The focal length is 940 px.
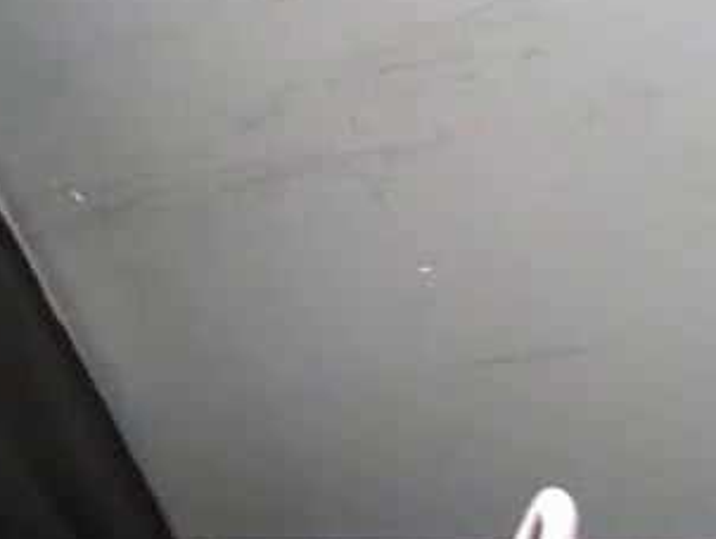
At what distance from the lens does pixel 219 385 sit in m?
0.914

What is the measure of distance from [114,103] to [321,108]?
0.660ft

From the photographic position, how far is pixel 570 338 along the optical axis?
740 millimetres

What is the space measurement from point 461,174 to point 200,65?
0.232 meters

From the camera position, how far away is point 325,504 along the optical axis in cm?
92.5

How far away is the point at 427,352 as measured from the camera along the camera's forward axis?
0.799m

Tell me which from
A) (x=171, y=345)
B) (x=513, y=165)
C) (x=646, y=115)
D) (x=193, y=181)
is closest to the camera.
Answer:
(x=646, y=115)

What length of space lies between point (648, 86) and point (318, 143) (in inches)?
9.95

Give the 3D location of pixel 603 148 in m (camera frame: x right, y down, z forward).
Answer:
(0.170, -0.084, 0.668)

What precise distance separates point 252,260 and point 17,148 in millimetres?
266

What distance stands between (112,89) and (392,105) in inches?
10.26

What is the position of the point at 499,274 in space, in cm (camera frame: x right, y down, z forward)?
(10.9, 0.4, 74.0)

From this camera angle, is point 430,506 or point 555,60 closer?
point 555,60

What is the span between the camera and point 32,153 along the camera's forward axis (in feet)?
2.905

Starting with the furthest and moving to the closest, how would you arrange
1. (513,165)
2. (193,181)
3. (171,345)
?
(171,345)
(193,181)
(513,165)

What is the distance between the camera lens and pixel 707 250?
0.669 metres

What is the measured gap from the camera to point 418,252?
2.498 ft

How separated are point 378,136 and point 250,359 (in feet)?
0.879

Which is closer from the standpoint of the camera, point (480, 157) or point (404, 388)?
point (480, 157)

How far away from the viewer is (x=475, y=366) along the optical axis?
0.785 metres

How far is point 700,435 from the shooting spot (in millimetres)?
731

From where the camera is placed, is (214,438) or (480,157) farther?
(214,438)

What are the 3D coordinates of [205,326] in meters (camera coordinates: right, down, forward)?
(-0.147, 0.055, 0.888)
